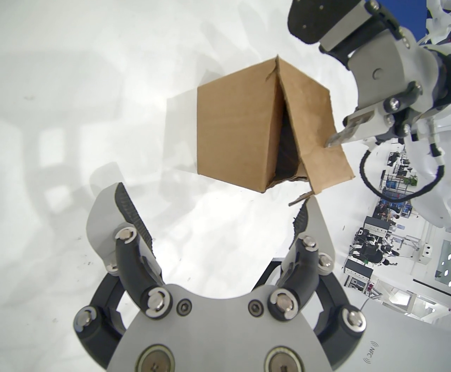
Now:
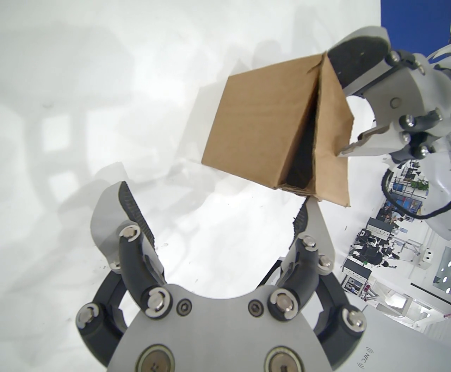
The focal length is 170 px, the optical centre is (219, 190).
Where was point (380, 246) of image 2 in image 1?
[379, 244]
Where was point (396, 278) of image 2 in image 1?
[398, 276]
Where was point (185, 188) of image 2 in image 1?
[176, 189]
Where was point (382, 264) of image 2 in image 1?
[382, 262]
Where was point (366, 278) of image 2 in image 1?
[368, 277]
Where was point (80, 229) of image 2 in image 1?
[74, 231]
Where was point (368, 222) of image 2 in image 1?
[365, 220]
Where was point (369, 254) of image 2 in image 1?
[369, 253]
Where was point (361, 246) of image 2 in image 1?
[360, 245]
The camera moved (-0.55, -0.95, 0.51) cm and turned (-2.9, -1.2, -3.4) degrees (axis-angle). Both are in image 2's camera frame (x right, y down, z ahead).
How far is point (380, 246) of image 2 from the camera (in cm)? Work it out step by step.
Match in image 1: (379, 244)
Lens distortion: too large to triangulate
Estimated depth ≈ 486.9 cm
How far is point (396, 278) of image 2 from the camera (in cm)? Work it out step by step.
Match in image 1: (398, 276)
Lens distortion: too large to triangulate
Estimated depth ≈ 477.1 cm
